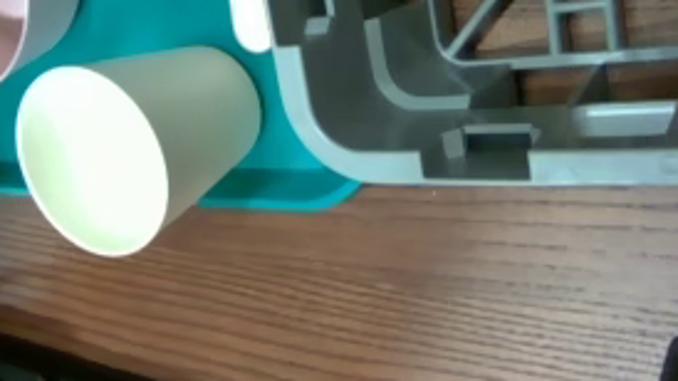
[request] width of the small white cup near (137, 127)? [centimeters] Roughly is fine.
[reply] 7cm
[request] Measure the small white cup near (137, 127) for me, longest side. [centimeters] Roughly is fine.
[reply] 10cm
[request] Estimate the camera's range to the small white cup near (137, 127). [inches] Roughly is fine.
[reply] 11in
